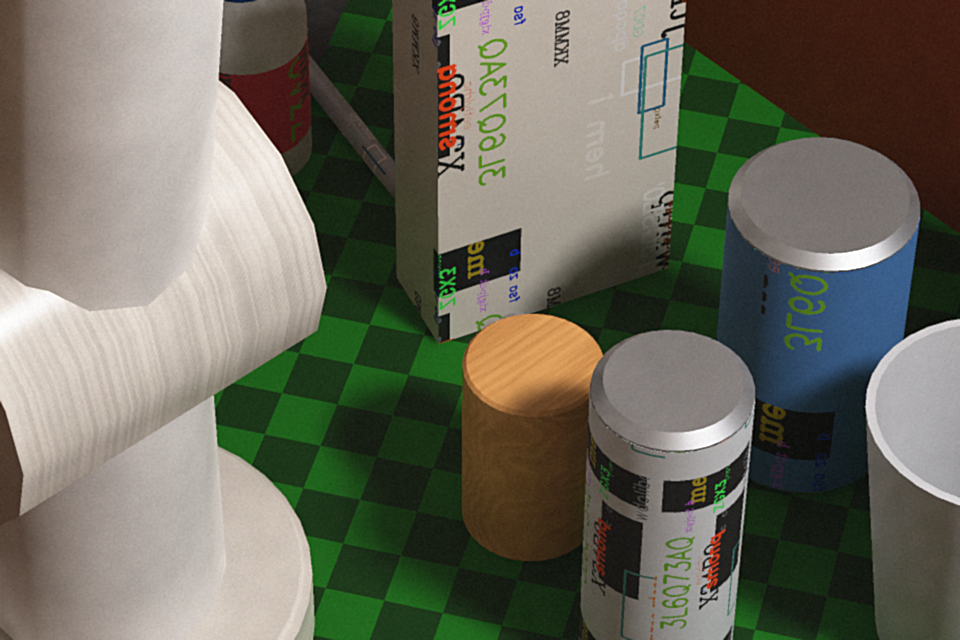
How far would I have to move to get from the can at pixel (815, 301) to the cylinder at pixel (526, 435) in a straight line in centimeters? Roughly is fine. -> about 11 cm
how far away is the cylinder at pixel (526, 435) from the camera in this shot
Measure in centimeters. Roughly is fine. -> about 115 cm
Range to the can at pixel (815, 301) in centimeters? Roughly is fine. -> about 114 cm
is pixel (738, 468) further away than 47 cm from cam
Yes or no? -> yes
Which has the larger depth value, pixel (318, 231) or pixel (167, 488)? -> pixel (318, 231)
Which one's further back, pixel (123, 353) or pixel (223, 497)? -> pixel (223, 497)
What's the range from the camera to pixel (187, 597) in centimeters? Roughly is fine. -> about 112 cm
